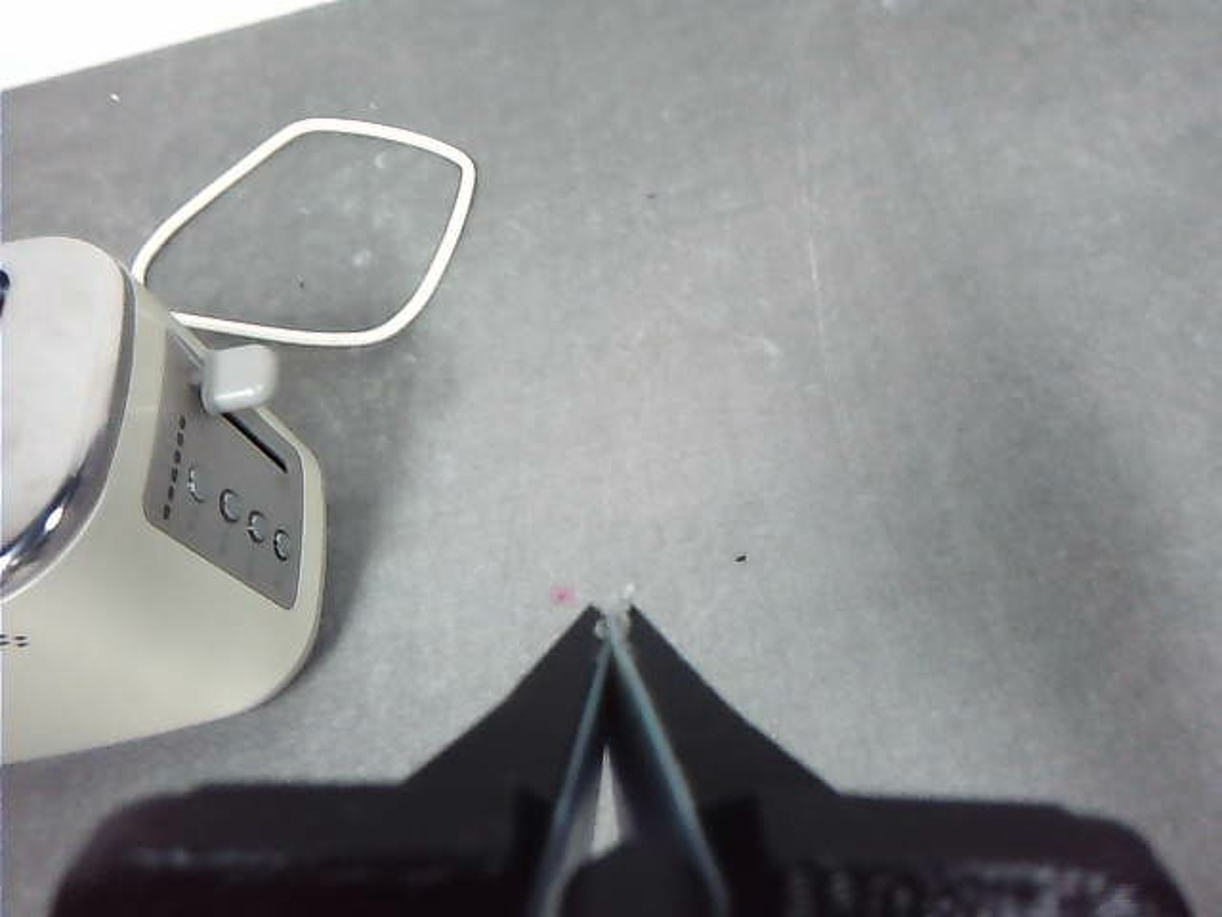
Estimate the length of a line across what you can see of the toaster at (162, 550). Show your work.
True size ≈ 18.6 cm
Opposite edges: (162, 304), (162, 730)
Apparent size = 730 - 304 = 426 px
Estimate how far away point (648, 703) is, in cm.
9.7
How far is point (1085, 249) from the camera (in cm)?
46.2
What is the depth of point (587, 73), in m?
0.588
